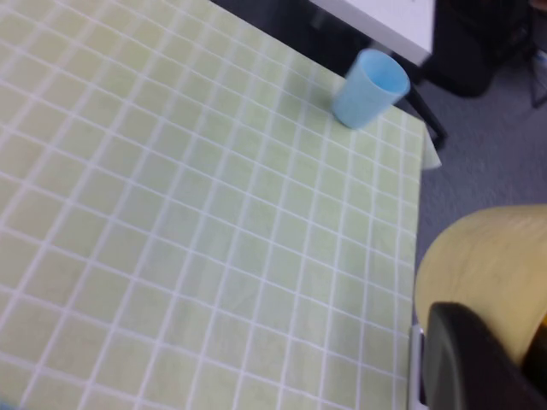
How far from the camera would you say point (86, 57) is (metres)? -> That's 0.639 metres.
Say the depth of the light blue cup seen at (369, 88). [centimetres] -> I'd say 71.7 centimetres.
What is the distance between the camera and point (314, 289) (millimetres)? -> Around 584 millimetres.
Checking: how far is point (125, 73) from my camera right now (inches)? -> About 25.7 inches from the camera.
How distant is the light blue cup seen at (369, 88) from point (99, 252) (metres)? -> Looks like 0.424 metres.
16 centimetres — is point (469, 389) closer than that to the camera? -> yes
